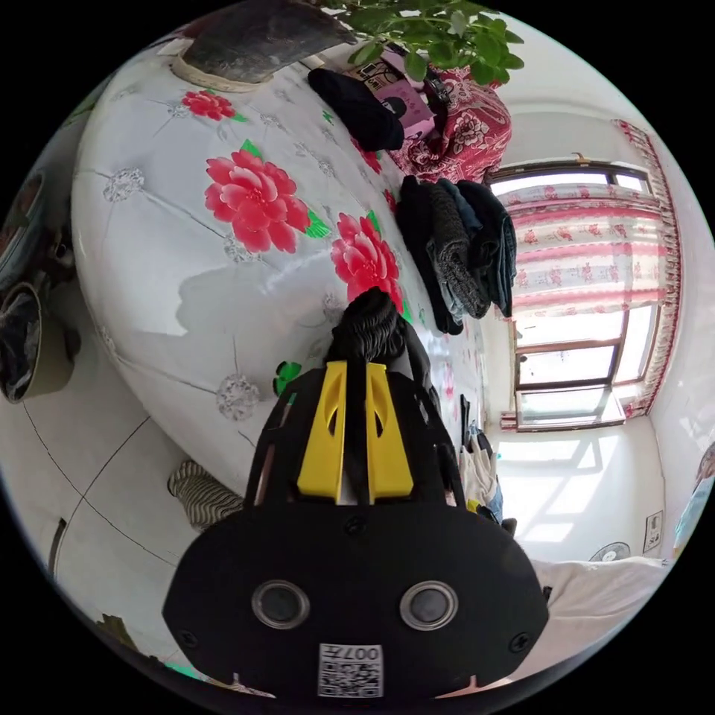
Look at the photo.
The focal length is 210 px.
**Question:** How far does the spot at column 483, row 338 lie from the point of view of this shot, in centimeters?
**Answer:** 212.5 cm

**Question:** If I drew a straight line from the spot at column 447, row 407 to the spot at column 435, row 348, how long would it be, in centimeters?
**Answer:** 25.4 cm

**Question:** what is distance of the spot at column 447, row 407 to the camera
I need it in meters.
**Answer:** 0.751 m

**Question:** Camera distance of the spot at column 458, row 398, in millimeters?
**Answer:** 971 mm

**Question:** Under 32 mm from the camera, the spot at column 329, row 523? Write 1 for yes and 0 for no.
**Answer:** 0

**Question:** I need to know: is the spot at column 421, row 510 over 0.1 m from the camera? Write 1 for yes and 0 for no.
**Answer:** 0

